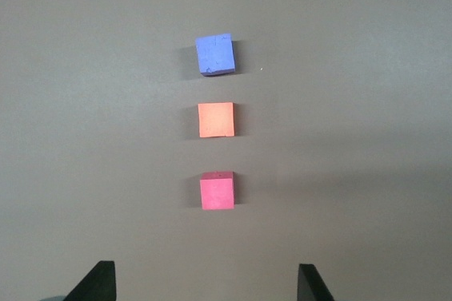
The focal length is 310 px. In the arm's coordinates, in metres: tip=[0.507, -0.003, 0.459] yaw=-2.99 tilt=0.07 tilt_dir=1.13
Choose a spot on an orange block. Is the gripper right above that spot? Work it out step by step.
Orange block: pixel (216, 115)
Spot straight below the gripper: (230, 162)
Error right in the picture ≈ -0.022 m
Error up in the picture ≈ 0.093 m
Picture right, in the arm's axes = (cos(yaw), sin(yaw)) = (cos(-2.99), sin(-2.99)) = (-0.989, -0.151)
Picture up, in the arm's axes = (-sin(yaw), cos(yaw)) = (0.151, -0.989)
Move = error right × picture right + error up × picture up = -0.022 × (-0.989, -0.151) + 0.093 × (0.151, -0.989) = (0.036, -0.089) m
Target = tip + move = (0.507, -0.003) + (0.036, -0.089) = (0.543, -0.092) m
Length of the move = √(0.036² + (-0.089)²) = 0.096 m
Lined up (within 0.02 m)? 0.096 ≥ 0.02, so no
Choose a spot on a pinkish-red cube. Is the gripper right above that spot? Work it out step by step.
Pinkish-red cube: pixel (218, 195)
Spot straight below the gripper: (230, 162)
Error right in the picture ≈ -0.022 m
Error up in the picture ≈ -0.054 m
Picture right, in the arm's axes = (cos(yaw), sin(yaw)) = (cos(-2.99), sin(-2.99)) = (-0.989, -0.151)
Picture up, in the arm's axes = (-sin(yaw), cos(yaw)) = (0.151, -0.989)
Move = error right × picture right + error up × picture up = -0.022 × (-0.989, -0.151) + (-0.054) × (0.151, -0.989) = (0.014, 0.057) m
Target = tip + move = (0.507, -0.003) + (0.014, 0.057) = (0.521, 0.054) m
Length of the move = √(0.014² + 0.057²) = 0.059 m
Lined up (within 0.02 m)? 0.059 ≥ 0.02, so no
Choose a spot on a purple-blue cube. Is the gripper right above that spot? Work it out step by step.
Purple-blue cube: pixel (216, 57)
Spot straight below the gripper: (230, 162)
Error right in the picture ≈ -0.019 m
Error up in the picture ≈ 0.191 m
Picture right, in the arm's axes = (cos(yaw), sin(yaw)) = (cos(-2.99), sin(-2.99)) = (-0.989, -0.151)
Picture up, in the arm's axes = (-sin(yaw), cos(yaw)) = (0.151, -0.989)
Move = error right × picture right + error up × picture up = -0.019 × (-0.989, -0.151) + 0.191 × (0.151, -0.989) = (0.048, -0.186) m
Target = tip + move = (0.507, -0.003) + (0.048, -0.186) = (0.555, -0.189) m
Length of the move = √(0.048² + (-0.186)²) = 0.192 m
Lined up (within 0.02 m)? 0.192 ≥ 0.02, so no
